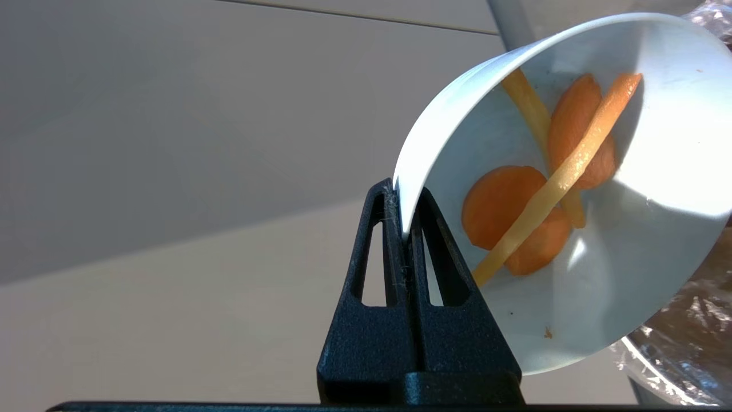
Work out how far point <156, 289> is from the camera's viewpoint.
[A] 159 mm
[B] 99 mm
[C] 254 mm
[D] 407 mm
C

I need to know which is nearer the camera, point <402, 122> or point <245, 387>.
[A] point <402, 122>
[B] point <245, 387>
B

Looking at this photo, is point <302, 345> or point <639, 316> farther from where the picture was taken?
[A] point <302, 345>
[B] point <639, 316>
A

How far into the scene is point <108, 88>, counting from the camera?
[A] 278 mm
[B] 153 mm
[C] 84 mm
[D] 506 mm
A

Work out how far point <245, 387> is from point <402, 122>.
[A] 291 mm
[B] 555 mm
A

